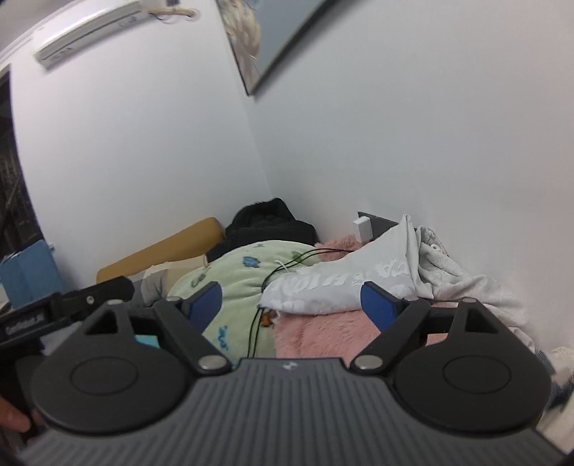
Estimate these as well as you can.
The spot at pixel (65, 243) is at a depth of 132.0 cm.
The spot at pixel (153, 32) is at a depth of 116.0 cm.
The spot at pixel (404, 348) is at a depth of 6.3 cm.
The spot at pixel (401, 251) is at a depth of 36.8 cm.
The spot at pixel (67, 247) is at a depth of 132.8 cm.
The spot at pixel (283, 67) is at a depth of 74.0 cm.
